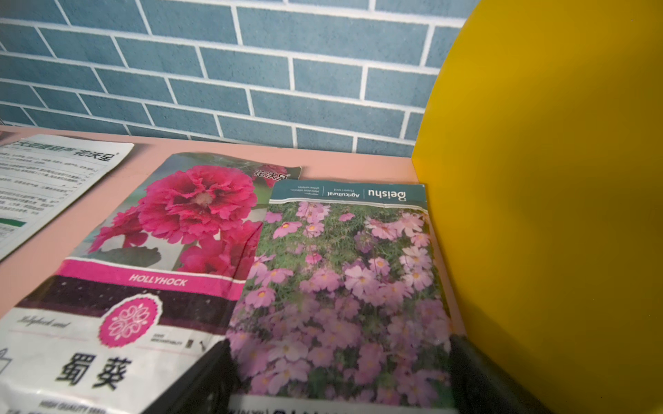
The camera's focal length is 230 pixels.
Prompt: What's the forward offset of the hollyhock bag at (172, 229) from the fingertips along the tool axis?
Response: 2.6 in

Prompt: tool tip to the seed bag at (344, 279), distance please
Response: 1.2 in

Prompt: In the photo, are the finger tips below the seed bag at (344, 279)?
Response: Yes

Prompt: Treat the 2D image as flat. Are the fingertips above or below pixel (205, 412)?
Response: Above

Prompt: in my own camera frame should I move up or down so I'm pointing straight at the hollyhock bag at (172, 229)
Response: Up

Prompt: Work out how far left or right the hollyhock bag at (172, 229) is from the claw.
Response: 4.1 in left

